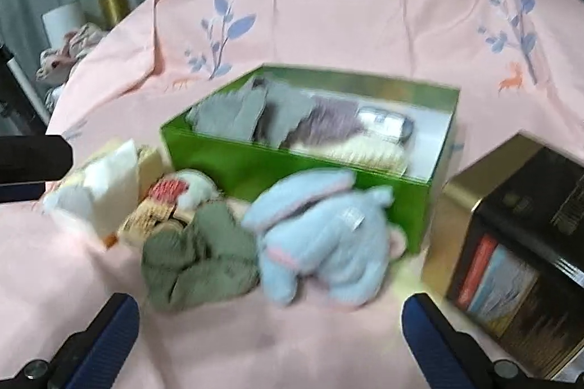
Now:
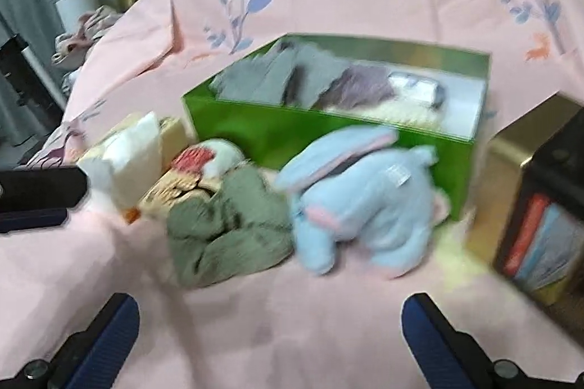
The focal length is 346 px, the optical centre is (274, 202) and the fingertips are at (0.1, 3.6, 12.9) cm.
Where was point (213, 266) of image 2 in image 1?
[185, 294]
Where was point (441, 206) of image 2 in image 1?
[398, 242]
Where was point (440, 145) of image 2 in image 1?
[398, 186]
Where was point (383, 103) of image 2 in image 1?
[351, 138]
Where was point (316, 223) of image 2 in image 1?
[277, 261]
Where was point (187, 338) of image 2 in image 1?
[161, 358]
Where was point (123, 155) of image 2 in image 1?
[102, 183]
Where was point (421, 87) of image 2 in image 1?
[389, 122]
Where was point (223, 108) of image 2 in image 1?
[197, 141]
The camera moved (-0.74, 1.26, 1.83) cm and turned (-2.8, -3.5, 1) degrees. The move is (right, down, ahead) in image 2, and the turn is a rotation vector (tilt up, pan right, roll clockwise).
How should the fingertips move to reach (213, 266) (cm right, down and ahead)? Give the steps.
Match in image 1: (185, 294)
Lens distortion: too large to triangulate
Depth by eye ~ 22.5 cm
Right of the camera = (x - centre x) * depth / focal length = (213 - 274) * 22.5 / 346 = -4.0 cm
Down from the camera = (y - centre y) * depth / focal length = (266 - 202) * 22.5 / 346 = 4.2 cm
Offset = (right, down, depth) - fingertips = (-4.0, 4.2, 22.5) - (0.1, 3.6, 12.9) = (-4.1, 0.6, 9.6) cm
Would closing now pinch that exact spot? no
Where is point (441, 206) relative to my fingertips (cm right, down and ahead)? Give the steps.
Match in image 1: (398, 242)
Lens distortion: too large to triangulate
Depth by eye ~ 20.6 cm
Right of the camera ~ 10.8 cm
Down from the camera ~ 0.2 cm
Offset = (right, down, depth) - fingertips = (10.8, 0.2, 20.6) - (0.1, 3.6, 12.9) = (10.7, -3.4, 7.7) cm
Would closing now pinch that exact spot? no
